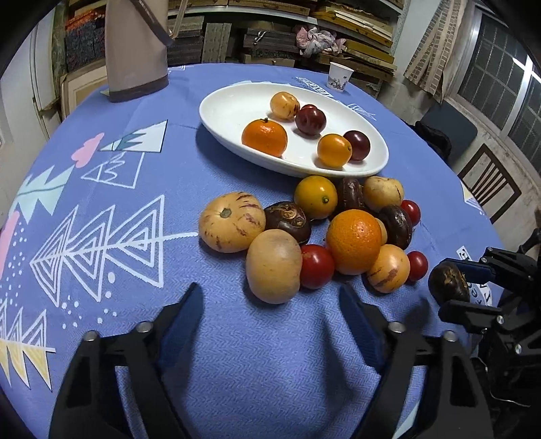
> Any idea how wide the tan oval fruit at pixel [275, 255] is?
Maybe 31 millimeters.
> which one closer to camera, the paper cup at pixel [338, 73] or the white plate at pixel [232, 107]?
Looks like the white plate.
> Find the depth of the tan oval fruit at pixel [275, 255].
Close to 112 millimeters.
> how far away is the paper cup at pixel [338, 73] from the white plate at pixel [232, 107]
Estimated: 400 millimeters.
